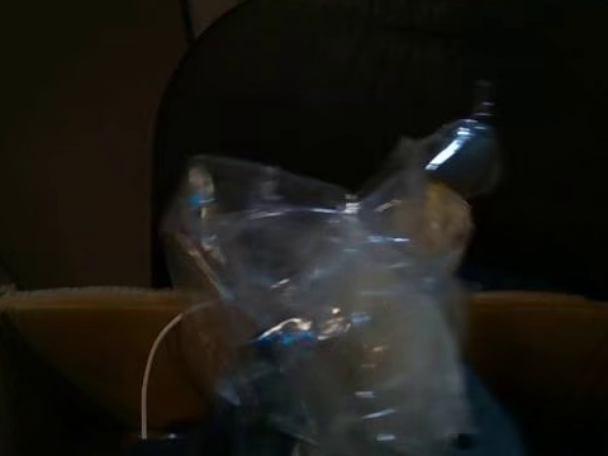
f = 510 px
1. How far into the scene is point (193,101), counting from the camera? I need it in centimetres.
36.0 centimetres
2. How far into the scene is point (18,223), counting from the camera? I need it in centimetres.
86.2 centimetres
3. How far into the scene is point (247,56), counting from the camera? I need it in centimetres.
34.4 centimetres
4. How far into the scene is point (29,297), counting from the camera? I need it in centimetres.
33.9 centimetres
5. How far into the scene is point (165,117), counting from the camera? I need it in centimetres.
36.8 centimetres
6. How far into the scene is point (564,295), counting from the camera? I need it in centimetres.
30.7 centimetres
